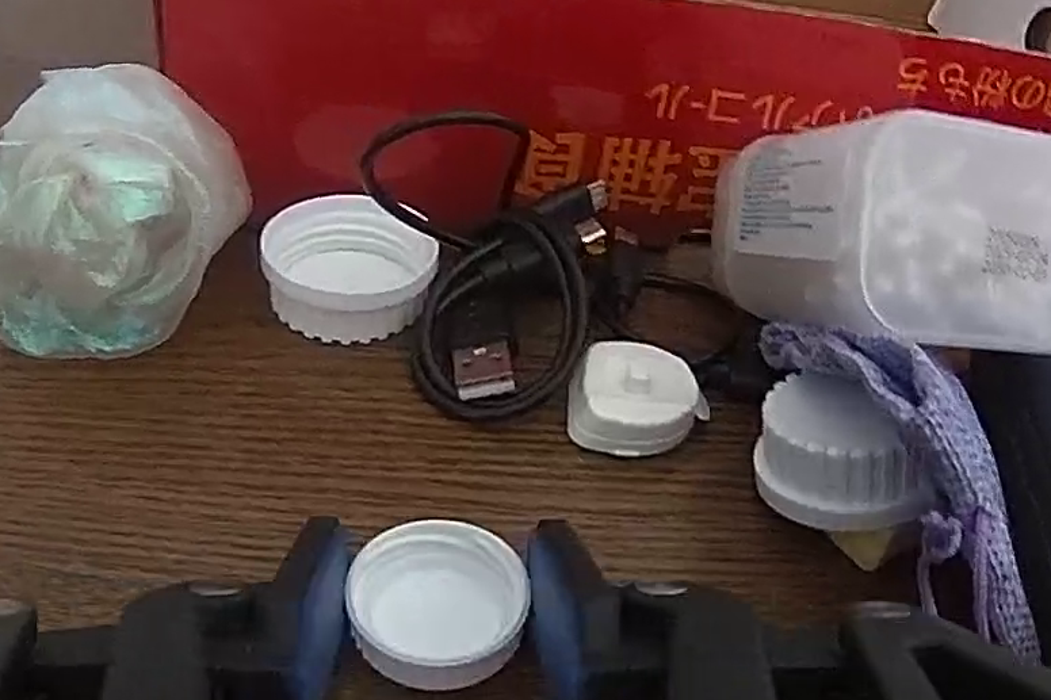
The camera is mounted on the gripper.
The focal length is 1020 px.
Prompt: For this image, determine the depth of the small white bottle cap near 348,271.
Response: 23cm

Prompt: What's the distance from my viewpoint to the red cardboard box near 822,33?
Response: 23cm

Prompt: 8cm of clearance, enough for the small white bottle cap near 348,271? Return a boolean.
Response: True

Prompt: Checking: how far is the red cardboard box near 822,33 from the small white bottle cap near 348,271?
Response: 13cm

